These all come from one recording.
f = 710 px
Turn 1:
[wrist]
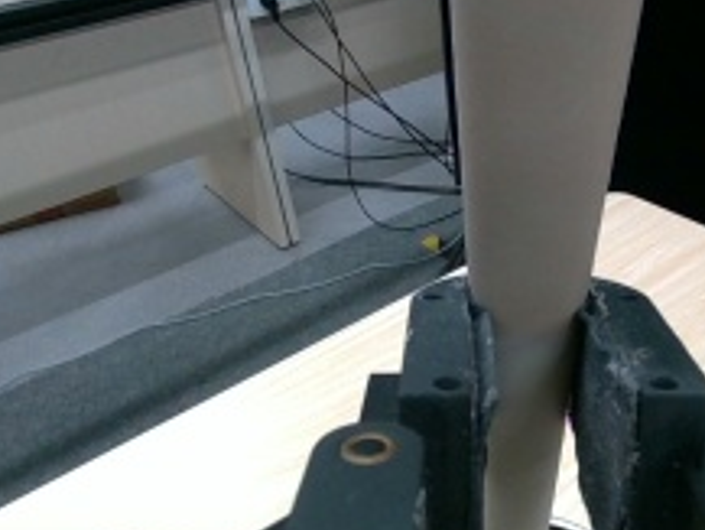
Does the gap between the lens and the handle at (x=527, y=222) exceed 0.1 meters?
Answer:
No
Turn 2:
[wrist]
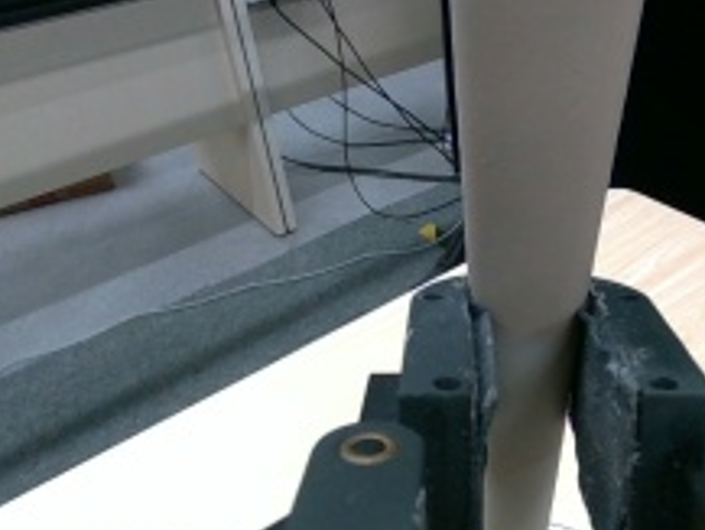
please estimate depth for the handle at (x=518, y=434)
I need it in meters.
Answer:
0.11 meters
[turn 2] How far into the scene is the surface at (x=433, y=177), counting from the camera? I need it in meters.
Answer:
1.79 meters
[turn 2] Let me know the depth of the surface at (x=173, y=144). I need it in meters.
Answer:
1.41 meters
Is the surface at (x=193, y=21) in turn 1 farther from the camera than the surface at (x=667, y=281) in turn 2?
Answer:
Yes
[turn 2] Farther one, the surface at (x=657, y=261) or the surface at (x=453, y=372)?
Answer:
The surface at (x=657, y=261)
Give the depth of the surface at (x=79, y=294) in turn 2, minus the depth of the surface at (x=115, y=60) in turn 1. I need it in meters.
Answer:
0.27 meters
